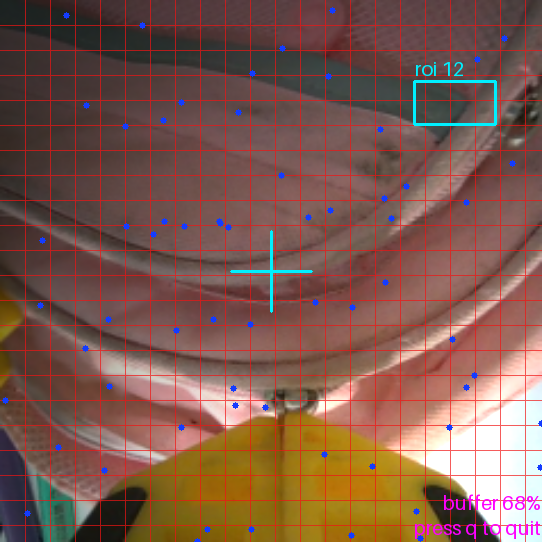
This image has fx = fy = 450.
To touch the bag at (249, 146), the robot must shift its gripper 0.8 cm to the left, 5.0 cm up and 5.1 cm forward.
